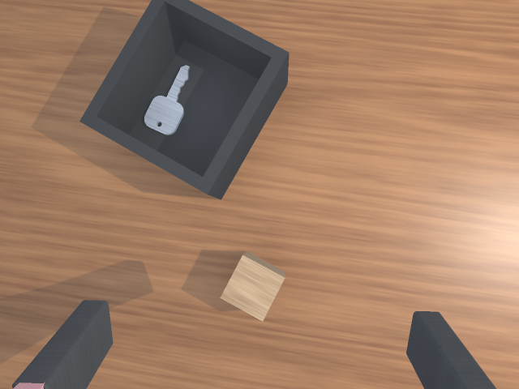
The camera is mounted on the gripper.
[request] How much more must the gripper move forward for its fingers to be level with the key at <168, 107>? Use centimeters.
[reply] About 16.7 centimeters
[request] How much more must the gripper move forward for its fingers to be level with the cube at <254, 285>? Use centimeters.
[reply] About 9.5 centimeters
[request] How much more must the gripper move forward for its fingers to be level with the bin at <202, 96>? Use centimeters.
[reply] About 17.2 centimeters
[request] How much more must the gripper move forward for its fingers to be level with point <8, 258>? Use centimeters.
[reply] About 13.4 centimeters
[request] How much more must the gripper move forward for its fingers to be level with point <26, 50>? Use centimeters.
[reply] About 19.5 centimeters
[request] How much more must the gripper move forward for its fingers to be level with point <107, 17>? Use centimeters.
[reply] About 20.2 centimeters
